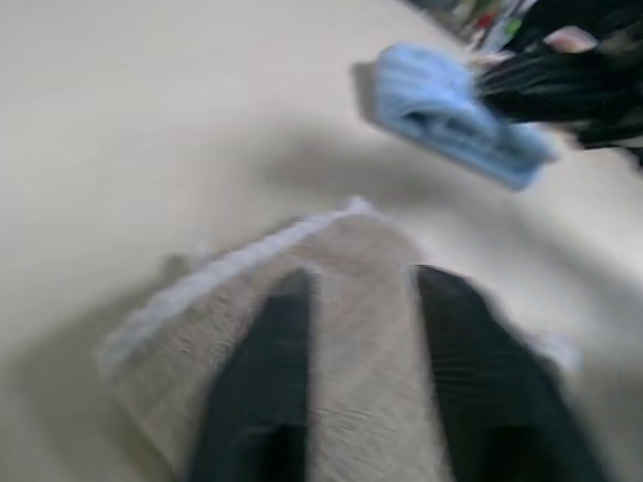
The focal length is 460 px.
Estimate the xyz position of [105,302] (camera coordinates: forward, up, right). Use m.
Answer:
(0.176, -0.024, -0.083)

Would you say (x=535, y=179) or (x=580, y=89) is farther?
(x=535, y=179)

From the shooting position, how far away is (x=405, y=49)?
43.0 cm

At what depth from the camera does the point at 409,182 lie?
0.346 meters

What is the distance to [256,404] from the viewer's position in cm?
6.2

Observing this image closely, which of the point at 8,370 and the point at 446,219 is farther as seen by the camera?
the point at 446,219

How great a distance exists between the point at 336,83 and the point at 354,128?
68 mm

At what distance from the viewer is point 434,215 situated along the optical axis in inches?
12.94

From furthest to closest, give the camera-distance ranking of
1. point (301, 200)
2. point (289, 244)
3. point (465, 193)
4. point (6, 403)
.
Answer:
1. point (465, 193)
2. point (301, 200)
3. point (289, 244)
4. point (6, 403)

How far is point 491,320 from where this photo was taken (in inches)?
3.06

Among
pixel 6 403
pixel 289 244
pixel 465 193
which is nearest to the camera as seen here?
pixel 6 403

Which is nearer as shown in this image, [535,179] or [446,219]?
[446,219]

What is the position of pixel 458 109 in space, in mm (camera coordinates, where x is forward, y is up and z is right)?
(384, 111, 114)

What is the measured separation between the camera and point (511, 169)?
410 millimetres

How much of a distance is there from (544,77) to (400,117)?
0.189m

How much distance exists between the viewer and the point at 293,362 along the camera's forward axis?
0.069 meters

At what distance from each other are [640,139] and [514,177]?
0.186m

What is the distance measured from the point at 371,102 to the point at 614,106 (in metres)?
0.227

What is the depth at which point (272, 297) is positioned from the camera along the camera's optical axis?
0.286ft

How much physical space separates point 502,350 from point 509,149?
375 millimetres

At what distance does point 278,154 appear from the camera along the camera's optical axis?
0.299 m

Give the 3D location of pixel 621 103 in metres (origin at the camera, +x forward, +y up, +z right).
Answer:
(0.215, 0.065, 0.142)

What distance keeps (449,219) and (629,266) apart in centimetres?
19.4
